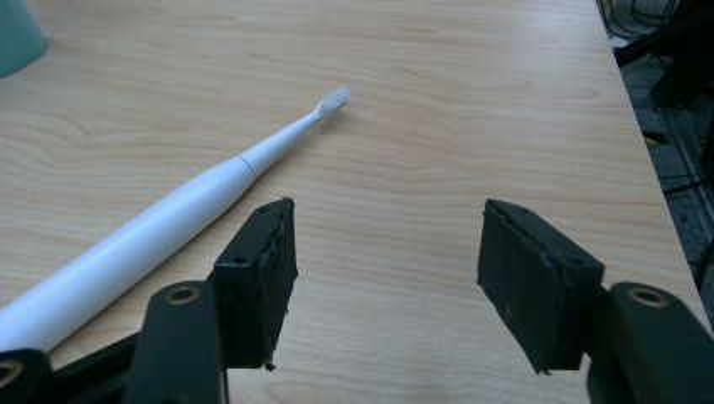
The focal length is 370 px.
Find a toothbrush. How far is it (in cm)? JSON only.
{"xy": [51, 310], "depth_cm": 14.9}
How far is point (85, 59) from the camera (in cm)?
29.4
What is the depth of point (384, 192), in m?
0.202
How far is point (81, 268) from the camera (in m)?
0.158
